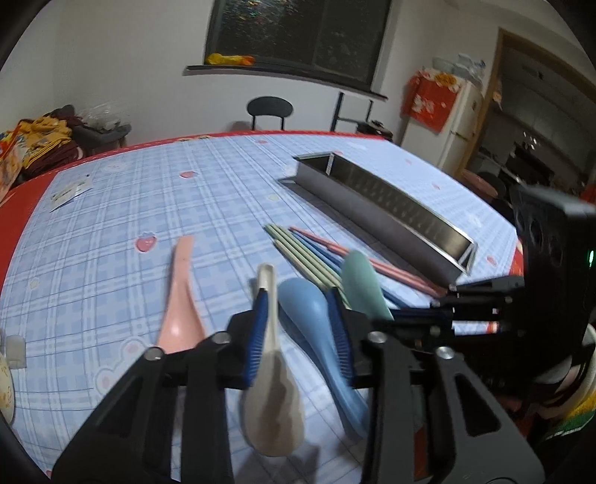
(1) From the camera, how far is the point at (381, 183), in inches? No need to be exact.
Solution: 13 inches, roughly.
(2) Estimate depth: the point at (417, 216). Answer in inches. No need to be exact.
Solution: Estimated at 12 inches.
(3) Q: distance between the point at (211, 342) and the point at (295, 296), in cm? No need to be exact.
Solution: approx 10 centimetres
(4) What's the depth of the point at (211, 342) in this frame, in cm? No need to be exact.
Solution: Looks like 7 centimetres.
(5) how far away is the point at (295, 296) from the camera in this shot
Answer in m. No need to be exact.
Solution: The camera is 0.17 metres from the point at (295, 296).
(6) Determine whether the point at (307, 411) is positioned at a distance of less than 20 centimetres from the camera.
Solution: yes
